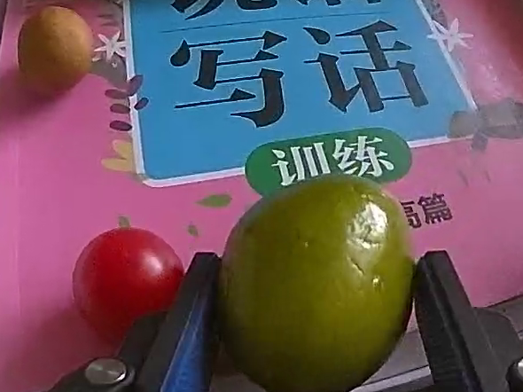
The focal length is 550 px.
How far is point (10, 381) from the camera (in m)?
0.108
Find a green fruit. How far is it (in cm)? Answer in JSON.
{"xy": [317, 286], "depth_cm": 9.7}
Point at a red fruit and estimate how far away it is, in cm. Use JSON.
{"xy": [122, 282], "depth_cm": 10.6}
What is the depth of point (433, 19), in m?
0.212
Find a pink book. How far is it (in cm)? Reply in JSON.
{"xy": [295, 145], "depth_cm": 16.6}
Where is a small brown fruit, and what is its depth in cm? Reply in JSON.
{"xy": [56, 49], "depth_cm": 14.8}
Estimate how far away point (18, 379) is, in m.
0.109
